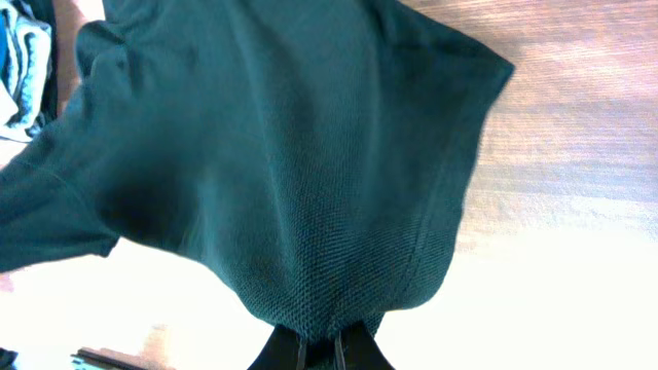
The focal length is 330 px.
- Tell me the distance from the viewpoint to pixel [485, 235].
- 32.6 cm, roughly.
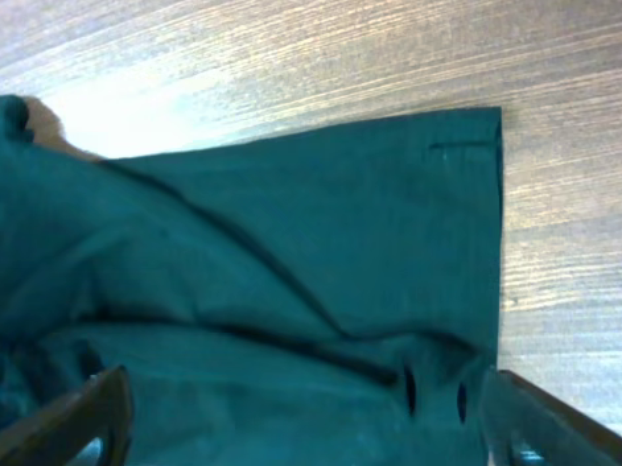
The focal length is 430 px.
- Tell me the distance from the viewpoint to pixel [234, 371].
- 32.7 cm, roughly.
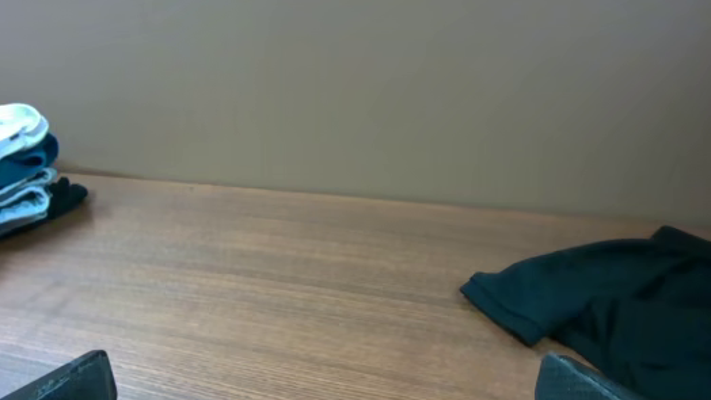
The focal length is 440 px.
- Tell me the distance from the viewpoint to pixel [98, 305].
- 40.6 cm, roughly.
